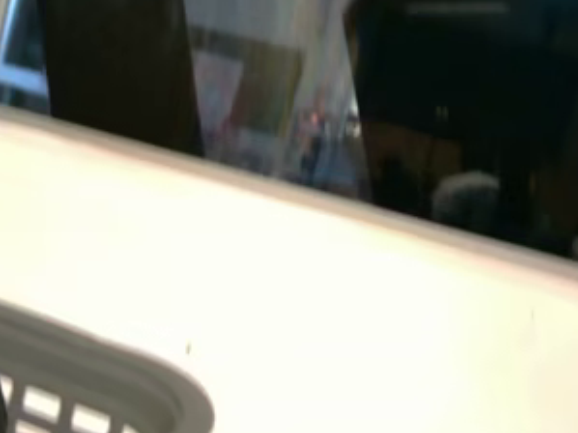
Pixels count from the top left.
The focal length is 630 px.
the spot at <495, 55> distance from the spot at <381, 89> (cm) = 13.3
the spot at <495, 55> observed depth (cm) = 69.4
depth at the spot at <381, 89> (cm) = 71.8
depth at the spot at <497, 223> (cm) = 71.2
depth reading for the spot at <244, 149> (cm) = 75.3
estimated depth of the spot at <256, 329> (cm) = 72.1
